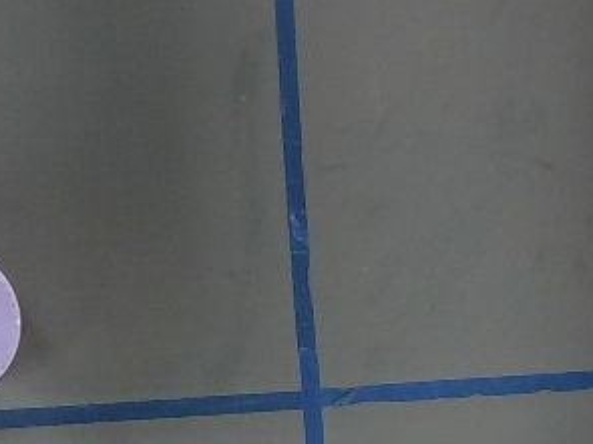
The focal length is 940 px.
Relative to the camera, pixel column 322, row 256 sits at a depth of 490 mm.
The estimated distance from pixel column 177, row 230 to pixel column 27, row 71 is 112 mm.
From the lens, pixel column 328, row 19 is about 497 mm away.
